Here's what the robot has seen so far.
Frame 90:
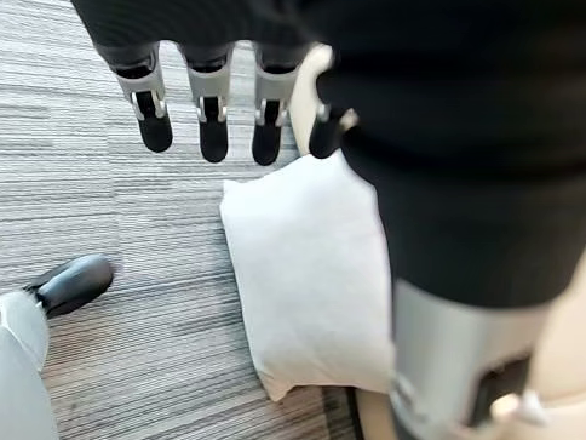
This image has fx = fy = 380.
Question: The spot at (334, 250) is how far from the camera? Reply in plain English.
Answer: The distance from the camera to the spot at (334, 250) is 527 mm.

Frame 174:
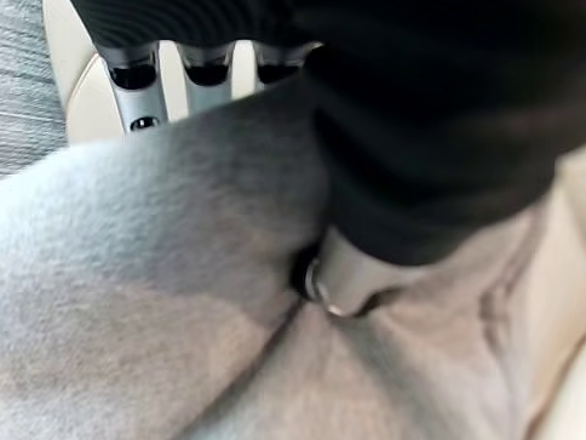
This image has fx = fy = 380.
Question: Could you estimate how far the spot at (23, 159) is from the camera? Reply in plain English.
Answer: As far as I can tell, the spot at (23, 159) is 545 mm from the camera.

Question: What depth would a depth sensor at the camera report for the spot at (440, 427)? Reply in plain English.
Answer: The spot at (440, 427) is at a depth of 91 mm.

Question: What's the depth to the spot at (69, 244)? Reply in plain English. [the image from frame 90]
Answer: In camera coordinates, the spot at (69, 244) has a depth of 609 mm.

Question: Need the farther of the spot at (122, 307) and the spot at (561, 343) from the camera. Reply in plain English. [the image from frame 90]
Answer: Of the spot at (122, 307) and the spot at (561, 343), the more remote from the camera is the spot at (122, 307).

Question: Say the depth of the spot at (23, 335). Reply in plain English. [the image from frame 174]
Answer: From the lens, the spot at (23, 335) is about 71 mm away.

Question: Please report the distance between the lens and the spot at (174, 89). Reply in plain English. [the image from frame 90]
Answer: Relative to the camera, the spot at (174, 89) sits at a depth of 762 mm.

